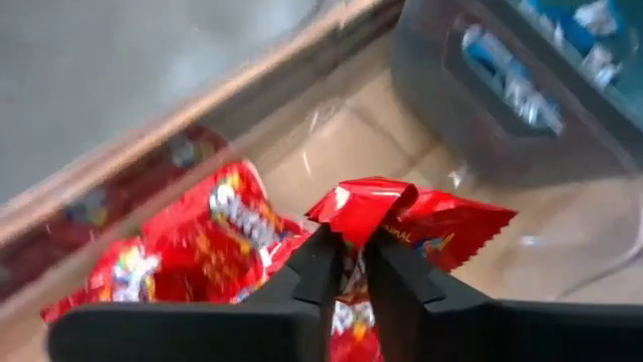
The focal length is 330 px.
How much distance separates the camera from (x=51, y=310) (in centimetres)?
16.5

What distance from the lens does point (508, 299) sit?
220 millimetres

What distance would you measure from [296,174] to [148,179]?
3.54 inches

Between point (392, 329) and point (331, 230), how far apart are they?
3.1 centimetres

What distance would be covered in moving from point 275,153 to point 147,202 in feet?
0.273

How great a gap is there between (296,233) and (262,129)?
75 millimetres

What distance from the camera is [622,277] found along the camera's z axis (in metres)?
0.241

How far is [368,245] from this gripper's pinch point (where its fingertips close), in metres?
0.015

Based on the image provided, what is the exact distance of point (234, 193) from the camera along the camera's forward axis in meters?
0.192

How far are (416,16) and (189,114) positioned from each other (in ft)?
0.501

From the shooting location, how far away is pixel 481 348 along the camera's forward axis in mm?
43

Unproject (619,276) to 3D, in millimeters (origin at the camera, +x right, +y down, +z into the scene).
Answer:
(221, 69, 241)

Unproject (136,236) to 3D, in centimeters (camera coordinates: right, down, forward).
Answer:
(-10.8, 3.1, 18.7)

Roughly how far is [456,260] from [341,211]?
0.051 metres

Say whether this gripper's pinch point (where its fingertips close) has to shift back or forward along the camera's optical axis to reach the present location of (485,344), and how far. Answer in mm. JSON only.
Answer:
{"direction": "back", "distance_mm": 67}

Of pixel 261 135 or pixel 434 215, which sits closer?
pixel 434 215

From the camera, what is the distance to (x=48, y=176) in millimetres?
190

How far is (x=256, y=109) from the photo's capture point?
217 millimetres

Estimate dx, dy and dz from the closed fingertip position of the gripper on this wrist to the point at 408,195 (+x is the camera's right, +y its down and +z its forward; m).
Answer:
(0.015, -0.016, -0.014)

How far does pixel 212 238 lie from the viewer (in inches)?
7.08

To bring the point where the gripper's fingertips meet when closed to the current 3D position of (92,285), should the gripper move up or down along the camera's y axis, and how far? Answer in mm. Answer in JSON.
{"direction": "down", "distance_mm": 30}

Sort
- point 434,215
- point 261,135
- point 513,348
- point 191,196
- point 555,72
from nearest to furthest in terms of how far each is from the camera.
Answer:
point 513,348 < point 434,215 < point 555,72 < point 191,196 < point 261,135

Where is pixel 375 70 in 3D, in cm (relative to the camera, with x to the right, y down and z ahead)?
(3.9, -8.6, 24.7)

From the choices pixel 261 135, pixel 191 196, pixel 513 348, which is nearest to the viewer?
pixel 513 348

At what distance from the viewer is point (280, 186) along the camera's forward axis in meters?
0.213

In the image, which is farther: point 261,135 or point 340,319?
point 261,135
